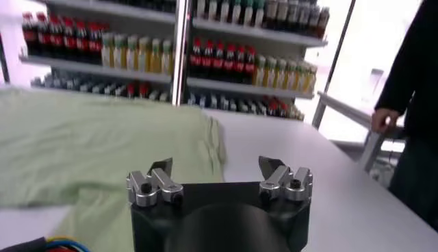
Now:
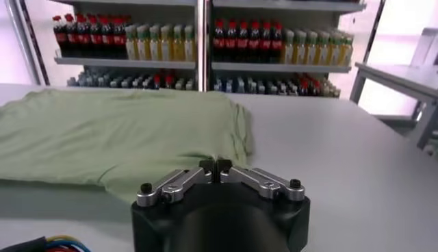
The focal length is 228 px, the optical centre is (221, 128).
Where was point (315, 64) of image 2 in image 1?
[283, 88]
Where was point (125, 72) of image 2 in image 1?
[97, 79]
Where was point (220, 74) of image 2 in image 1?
[194, 90]
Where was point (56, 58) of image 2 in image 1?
[21, 57]
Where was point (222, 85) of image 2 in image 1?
[195, 100]
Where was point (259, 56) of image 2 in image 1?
[233, 76]
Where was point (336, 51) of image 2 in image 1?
[302, 79]
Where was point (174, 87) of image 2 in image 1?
[148, 98]
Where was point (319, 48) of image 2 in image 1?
[287, 75]
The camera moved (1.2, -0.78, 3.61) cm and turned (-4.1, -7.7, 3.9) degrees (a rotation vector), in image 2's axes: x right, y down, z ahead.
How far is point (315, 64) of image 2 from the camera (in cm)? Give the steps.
Match in image 1: (283, 88)
Lens distortion: small
With the camera's turn undone = (283, 88) rotated by (4.1, 7.7, -3.9) degrees = (315, 63)
Shift in y = 63 - 64 = -1 px, too small to triangulate
Depth ≈ 142.3 cm
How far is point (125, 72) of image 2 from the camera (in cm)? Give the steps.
Match in image 1: (97, 79)
Lens distortion: small
With the camera's turn undone = (97, 79) rotated by (4.1, 7.7, -3.9) degrees = (129, 72)
Shift in x = 129 - 125 = 4 px, too small to triangulate
Depth ≈ 169.0 cm
